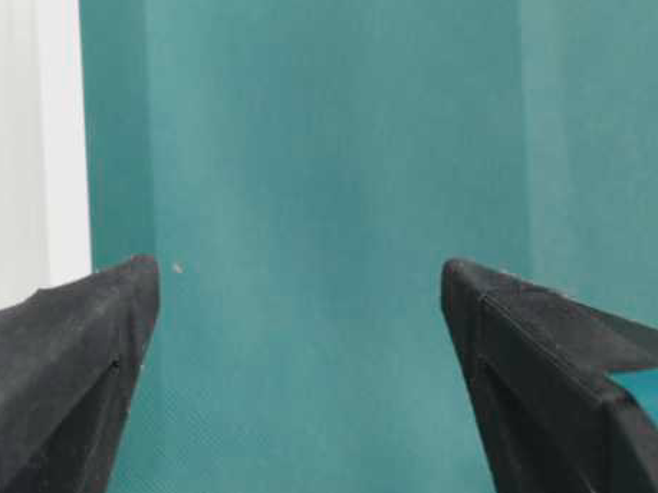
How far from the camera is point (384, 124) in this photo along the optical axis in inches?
10.62

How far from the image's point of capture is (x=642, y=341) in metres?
0.117

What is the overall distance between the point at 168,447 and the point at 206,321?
37 mm

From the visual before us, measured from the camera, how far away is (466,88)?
0.892ft

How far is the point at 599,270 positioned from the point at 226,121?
11.7cm

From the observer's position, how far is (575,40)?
275 millimetres

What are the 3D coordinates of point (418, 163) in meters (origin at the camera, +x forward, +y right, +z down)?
(0.269, 0.026, -0.024)

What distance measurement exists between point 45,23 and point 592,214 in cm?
16.2

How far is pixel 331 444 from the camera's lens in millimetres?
260

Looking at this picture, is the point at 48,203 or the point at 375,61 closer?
the point at 48,203

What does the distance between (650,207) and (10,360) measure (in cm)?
21.2

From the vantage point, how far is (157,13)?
26.9cm

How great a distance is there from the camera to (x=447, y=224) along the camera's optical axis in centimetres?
26.8

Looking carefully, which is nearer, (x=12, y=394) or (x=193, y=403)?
(x=12, y=394)

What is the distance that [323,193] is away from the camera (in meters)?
0.267

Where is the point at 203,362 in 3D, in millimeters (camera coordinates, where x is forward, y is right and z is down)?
(260, -36, 33)

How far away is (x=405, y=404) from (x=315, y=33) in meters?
0.111

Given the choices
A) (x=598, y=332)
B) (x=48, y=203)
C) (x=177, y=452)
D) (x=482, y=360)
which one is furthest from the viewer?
(x=177, y=452)

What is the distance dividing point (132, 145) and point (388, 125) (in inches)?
2.96

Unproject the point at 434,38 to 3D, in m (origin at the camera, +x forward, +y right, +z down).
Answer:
(0.273, 0.031, -0.062)

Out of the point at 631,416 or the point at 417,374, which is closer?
the point at 631,416

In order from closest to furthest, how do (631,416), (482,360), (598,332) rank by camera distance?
1. (631,416)
2. (598,332)
3. (482,360)

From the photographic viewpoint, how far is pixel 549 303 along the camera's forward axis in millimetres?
134
